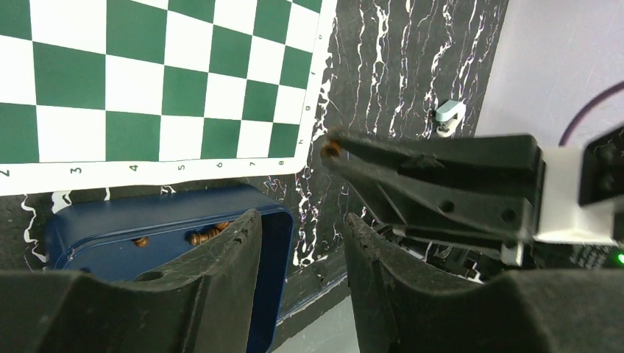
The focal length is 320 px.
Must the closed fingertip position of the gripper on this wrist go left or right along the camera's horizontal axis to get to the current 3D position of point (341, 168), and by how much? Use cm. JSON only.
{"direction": "right", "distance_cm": 2.5}

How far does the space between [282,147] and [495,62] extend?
1.876 feet

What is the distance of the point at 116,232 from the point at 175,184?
0.078m

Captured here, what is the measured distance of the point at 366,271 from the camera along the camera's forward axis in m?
0.091

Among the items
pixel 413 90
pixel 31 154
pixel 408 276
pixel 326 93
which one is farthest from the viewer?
pixel 413 90

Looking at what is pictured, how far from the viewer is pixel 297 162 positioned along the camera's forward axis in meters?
0.364

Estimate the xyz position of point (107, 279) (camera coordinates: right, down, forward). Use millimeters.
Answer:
(-164, 82, 260)

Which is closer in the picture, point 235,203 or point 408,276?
point 408,276

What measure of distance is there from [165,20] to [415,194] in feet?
0.687

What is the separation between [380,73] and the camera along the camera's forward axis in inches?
16.26

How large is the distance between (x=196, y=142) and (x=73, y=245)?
0.391 ft

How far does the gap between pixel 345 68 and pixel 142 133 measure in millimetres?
232

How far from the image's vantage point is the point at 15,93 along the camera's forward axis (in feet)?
0.607

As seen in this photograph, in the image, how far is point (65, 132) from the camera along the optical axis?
20.7 centimetres

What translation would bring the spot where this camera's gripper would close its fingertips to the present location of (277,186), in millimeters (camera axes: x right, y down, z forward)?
(-30, -10, 207)

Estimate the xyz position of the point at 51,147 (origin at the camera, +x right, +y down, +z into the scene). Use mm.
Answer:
(-166, -21, 205)

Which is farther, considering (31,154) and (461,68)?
(461,68)

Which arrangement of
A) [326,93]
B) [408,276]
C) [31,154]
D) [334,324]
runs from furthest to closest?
[334,324], [326,93], [31,154], [408,276]

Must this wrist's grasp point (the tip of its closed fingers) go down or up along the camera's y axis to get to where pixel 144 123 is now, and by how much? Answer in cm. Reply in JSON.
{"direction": "up", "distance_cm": 6.0}

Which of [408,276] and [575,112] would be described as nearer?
[408,276]

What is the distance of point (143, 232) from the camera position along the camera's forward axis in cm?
21.1

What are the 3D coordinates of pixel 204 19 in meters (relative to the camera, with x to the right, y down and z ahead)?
(-0.078, -0.123, 0.243)

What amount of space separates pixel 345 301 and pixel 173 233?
14.80 inches

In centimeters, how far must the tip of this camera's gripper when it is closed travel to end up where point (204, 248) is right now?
6.1

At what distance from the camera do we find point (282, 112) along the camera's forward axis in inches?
12.78

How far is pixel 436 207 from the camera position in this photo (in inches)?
7.66

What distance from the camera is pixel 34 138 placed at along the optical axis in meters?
0.198
